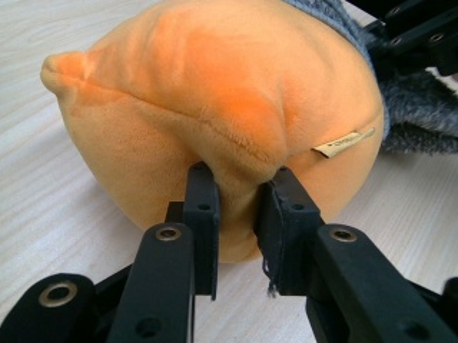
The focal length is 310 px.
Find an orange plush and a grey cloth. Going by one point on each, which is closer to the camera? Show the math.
Orange plush: pixel (223, 82), depth ≈ 9.7 cm
Grey cloth: pixel (432, 123), depth ≈ 17.2 cm
Depths: 9.7 < 17.2
Closer: orange plush
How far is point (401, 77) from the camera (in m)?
0.172
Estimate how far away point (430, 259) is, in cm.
18.5
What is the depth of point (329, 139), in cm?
11.4
